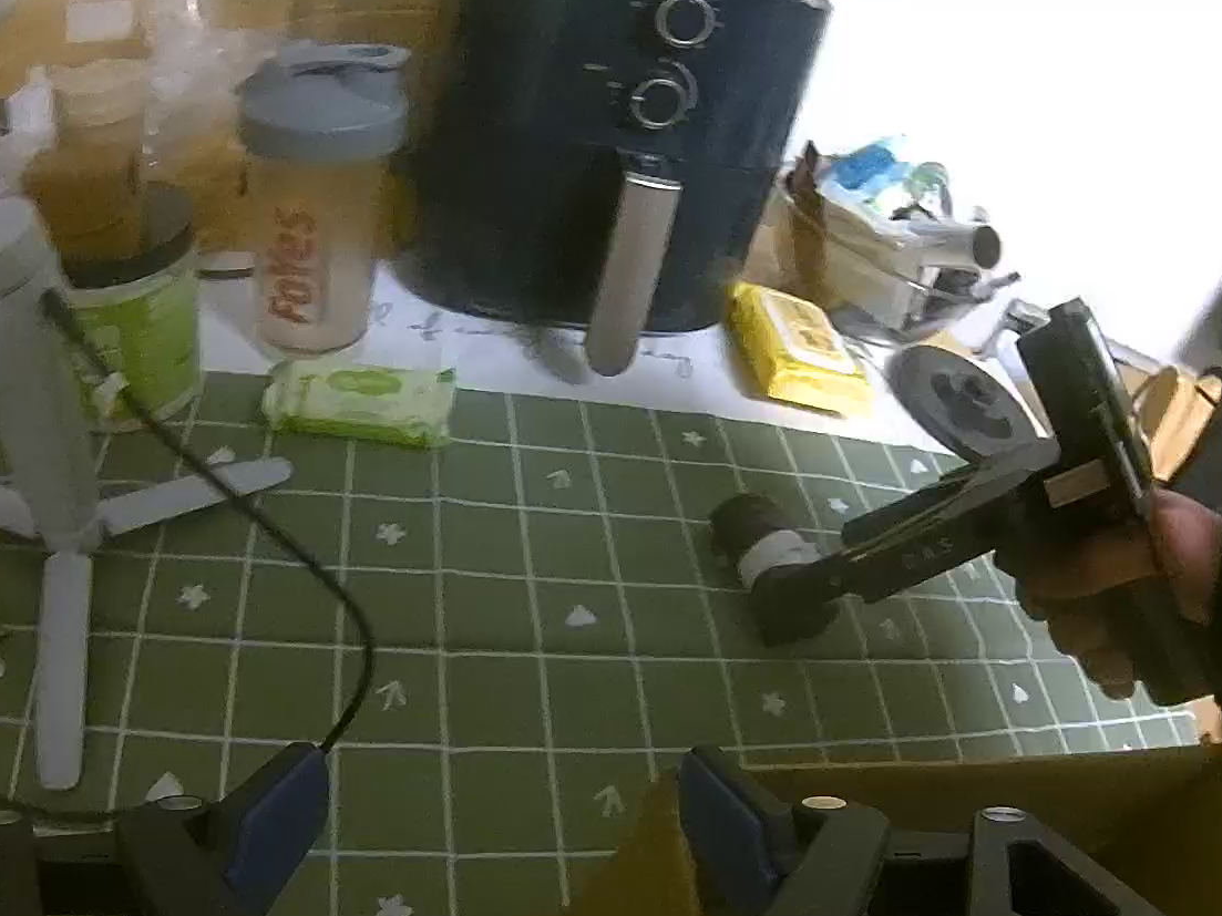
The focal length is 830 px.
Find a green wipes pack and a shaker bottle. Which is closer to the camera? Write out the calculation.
Green wipes pack: pixel (360, 402), depth ≈ 45.0 cm
Shaker bottle: pixel (319, 201), depth ≈ 39.5 cm
Depths: 39.5 < 45.0
Closer: shaker bottle
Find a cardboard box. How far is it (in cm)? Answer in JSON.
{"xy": [1131, 813], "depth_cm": 25.3}
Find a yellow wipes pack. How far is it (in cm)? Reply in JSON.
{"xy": [801, 350], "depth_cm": 55.2}
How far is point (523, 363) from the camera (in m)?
0.534
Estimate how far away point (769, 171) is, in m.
0.486
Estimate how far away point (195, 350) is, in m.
0.441
